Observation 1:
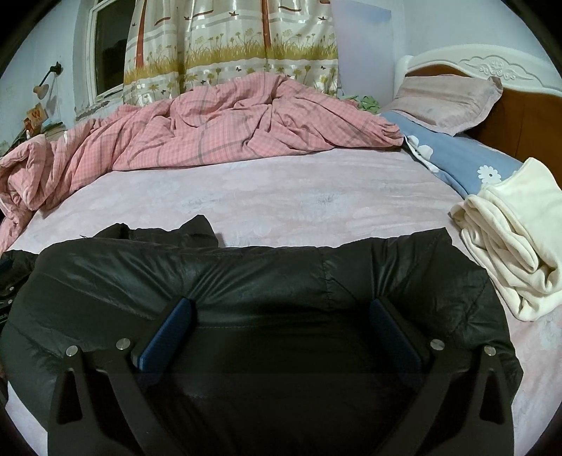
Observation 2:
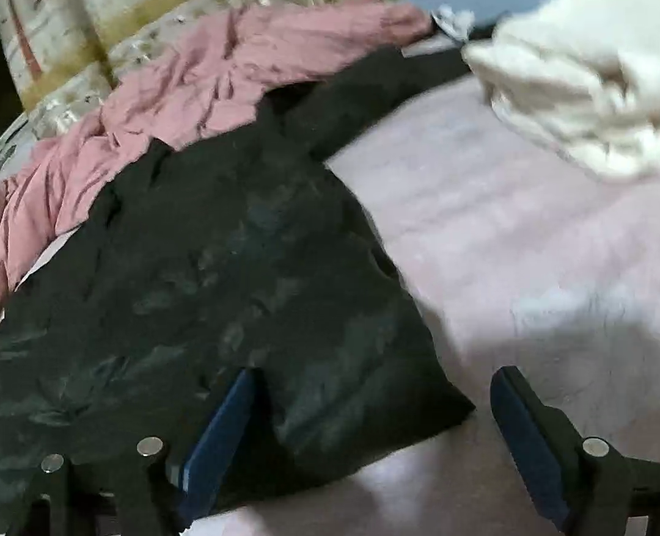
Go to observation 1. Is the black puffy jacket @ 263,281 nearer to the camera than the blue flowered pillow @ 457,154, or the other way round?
the black puffy jacket
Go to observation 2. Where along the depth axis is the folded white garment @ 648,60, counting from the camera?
116mm
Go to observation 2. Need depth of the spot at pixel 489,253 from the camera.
168mm
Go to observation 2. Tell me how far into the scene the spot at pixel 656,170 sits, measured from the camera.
142mm
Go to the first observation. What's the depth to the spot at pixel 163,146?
430mm
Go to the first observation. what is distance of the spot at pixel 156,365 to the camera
63mm
